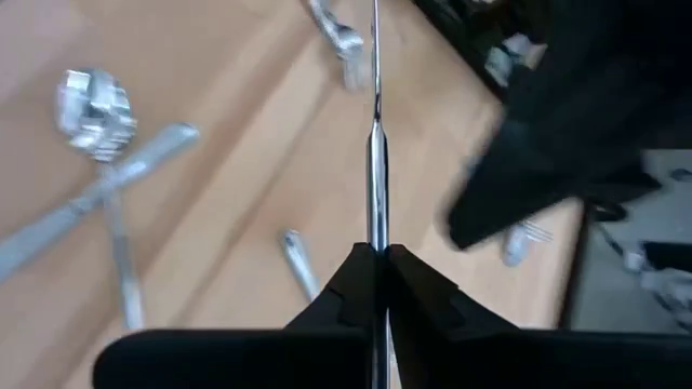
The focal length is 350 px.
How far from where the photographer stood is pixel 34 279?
0.232 m

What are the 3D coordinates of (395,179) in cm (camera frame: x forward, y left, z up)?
(40.5, -5.5, 2.0)

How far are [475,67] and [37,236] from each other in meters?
0.514

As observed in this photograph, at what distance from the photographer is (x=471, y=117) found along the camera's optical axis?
48.9 centimetres

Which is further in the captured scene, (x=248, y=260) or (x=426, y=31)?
(x=426, y=31)

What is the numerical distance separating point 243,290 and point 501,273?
35.7 cm

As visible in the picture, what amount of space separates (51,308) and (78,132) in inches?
4.81

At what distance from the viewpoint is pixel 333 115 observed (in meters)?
0.370

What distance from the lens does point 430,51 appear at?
45.9 cm

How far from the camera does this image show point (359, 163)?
381mm

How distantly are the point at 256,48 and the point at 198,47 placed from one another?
5.3 centimetres

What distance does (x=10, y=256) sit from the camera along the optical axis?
0.225m

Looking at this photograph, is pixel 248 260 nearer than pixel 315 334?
No

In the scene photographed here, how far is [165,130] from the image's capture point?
0.283 metres

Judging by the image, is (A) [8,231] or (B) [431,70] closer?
(A) [8,231]

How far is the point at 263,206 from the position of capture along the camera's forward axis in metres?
0.320

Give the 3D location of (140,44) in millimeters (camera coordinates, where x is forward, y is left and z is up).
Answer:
(281, 168, 124)
